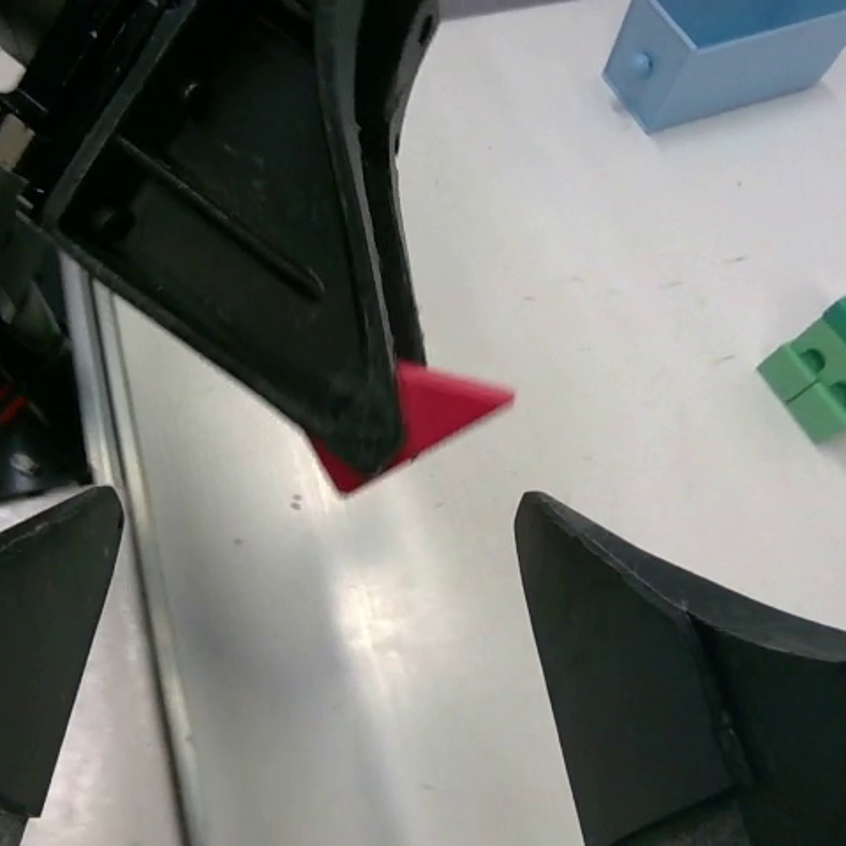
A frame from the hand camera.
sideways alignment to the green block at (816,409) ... 29.6 centimeters right
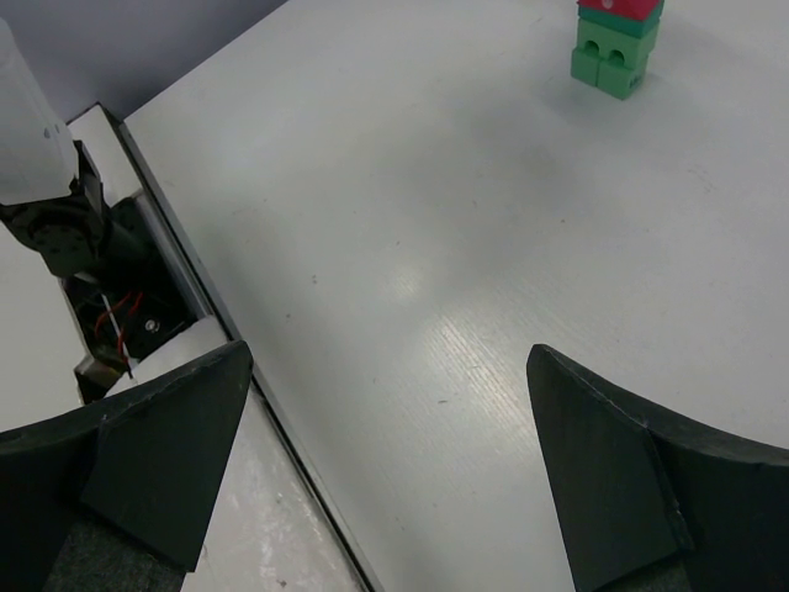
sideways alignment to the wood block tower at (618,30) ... 17.8 centimeters right
